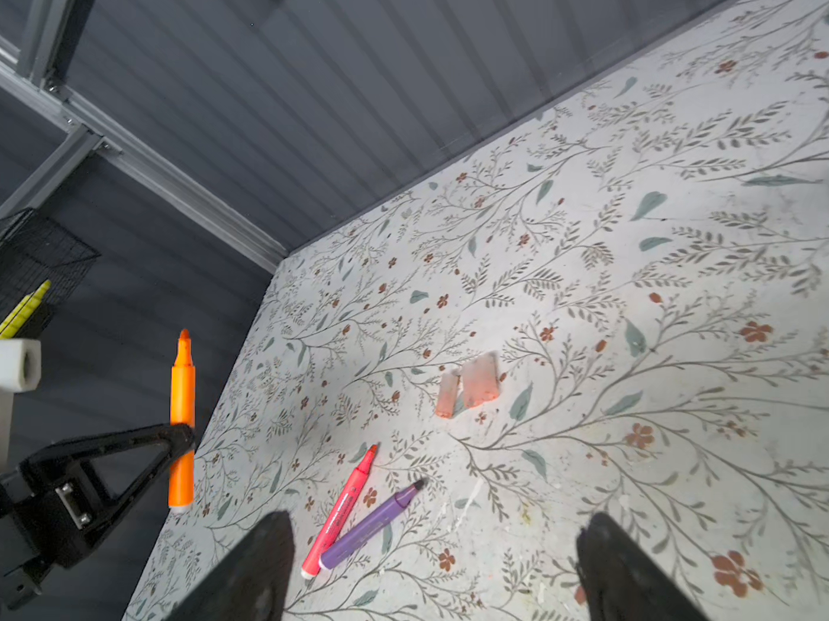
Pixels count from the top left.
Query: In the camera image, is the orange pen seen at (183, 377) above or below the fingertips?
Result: Above
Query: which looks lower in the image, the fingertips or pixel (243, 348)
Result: The fingertips
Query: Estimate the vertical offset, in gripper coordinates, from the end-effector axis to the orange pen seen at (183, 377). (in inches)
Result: Down 3.4 inches
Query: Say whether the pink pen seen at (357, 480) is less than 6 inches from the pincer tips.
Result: No
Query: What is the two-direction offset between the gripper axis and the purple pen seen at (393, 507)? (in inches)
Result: Left 1.4 inches, then down 8.0 inches
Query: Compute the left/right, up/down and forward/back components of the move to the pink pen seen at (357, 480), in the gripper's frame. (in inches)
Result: Left 2.9 inches, then down 8.7 inches, then forward 8.3 inches
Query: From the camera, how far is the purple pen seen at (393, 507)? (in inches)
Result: Roughly 13.2 inches
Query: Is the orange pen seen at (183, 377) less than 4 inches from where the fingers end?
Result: No
